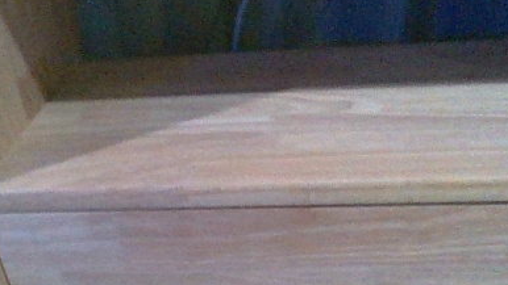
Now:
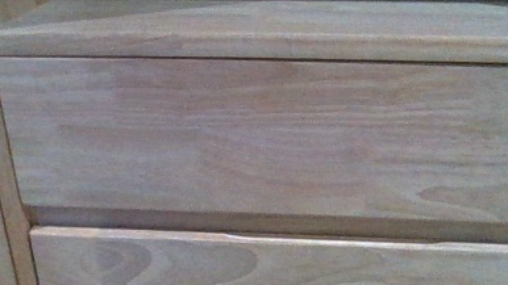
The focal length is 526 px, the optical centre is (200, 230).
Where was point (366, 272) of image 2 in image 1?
out of view
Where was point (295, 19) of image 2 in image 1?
[311, 137]
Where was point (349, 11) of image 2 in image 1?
[370, 113]
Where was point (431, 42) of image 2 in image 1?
[467, 182]
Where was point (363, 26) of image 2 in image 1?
[388, 153]
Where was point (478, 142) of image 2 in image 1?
out of view
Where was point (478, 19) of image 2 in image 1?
out of view
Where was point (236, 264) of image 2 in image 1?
out of view
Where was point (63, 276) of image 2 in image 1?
out of view
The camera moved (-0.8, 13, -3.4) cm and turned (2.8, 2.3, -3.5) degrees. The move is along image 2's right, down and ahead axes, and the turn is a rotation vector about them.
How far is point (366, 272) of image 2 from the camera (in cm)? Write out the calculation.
In image 1: out of view, so can't triangulate
Depth by eye ≈ 47.9 cm
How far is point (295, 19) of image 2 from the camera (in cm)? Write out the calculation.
In image 1: (311, 137)
Lens distortion: small
With the camera's turn undone = (311, 137) rotated by (-2.8, -2.3, 3.5) degrees = (293, 170)
Shift in y = 170 - 19 = 151 px
Pixels from centre = 170 - 230 = -60 px
Depth = (focal length · move down - pixels from centre · move ahead) / shift = (526 · 13 - (-60) · (-3.4)) / 151 = (6838 - 204) / 151 = 6634 / 151 = 43.9 cm
